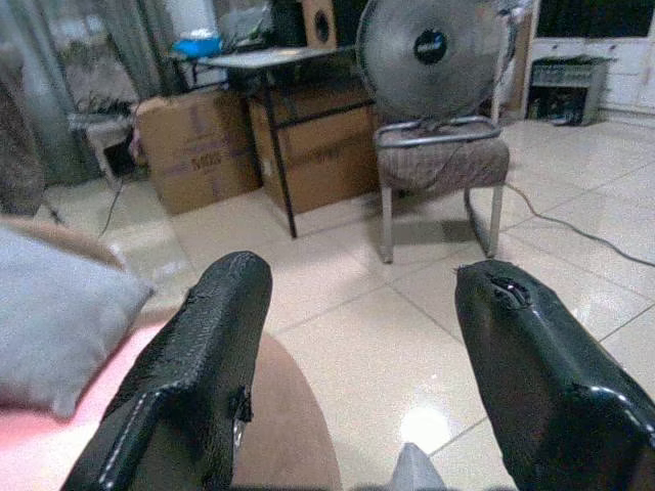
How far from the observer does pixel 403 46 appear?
4.069 ft

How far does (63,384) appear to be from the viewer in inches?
18.51

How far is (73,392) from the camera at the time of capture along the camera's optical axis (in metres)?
0.473

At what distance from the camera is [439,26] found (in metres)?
1.211

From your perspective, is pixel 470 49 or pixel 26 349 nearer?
pixel 26 349

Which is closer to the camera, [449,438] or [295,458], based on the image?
[295,458]

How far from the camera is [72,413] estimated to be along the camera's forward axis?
1.497ft

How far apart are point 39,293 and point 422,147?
1.080 meters

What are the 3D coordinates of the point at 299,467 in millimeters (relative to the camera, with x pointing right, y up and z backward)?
(-40, -274, -515)

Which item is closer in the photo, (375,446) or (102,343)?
(102,343)

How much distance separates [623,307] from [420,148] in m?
0.740

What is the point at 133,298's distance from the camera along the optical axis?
1.979 ft

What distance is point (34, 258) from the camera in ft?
1.781

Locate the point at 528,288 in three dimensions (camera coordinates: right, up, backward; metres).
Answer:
(0.037, -0.008, -0.078)

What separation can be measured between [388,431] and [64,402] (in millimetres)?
691

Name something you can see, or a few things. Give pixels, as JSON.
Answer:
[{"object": "black-framed desk", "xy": [268, 77]}]

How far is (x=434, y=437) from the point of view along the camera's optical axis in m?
0.925

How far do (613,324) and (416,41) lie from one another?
3.181 ft
